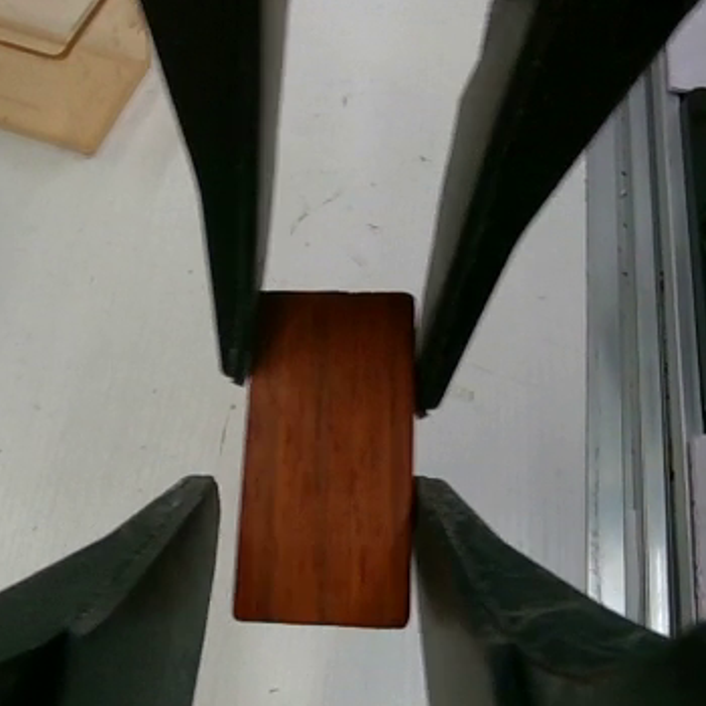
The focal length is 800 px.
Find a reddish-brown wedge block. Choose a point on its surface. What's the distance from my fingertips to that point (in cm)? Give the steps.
Where the fingertips would meet: pixel (311, 496), depth: about 14.9 cm
Reddish-brown wedge block: pixel (325, 529), depth: about 13.4 cm
Ahead = object depth - fingertip depth = 13.4 - 14.9 = -1.5 cm
Right of the fingertips: about 0.3 cm
Down from the fingertips: about 0.4 cm
Straight-line distance = sqrt(ahead^2 + right^2 + down^2) = sqrt((-1.5)^2 + 0.3^2 + 0.4^2) = 1.6 cm
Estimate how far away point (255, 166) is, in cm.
11.5
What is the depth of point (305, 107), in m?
0.417
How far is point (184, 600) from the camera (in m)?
0.123
